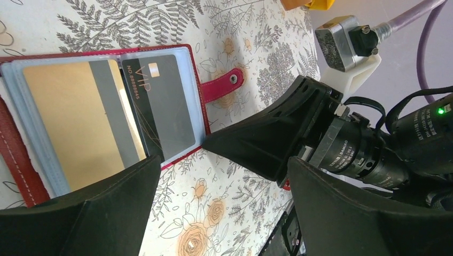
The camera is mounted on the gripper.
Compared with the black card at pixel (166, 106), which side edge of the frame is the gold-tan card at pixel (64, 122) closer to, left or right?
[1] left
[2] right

[1]

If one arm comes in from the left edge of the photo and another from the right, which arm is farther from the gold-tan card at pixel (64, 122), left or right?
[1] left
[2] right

[2]

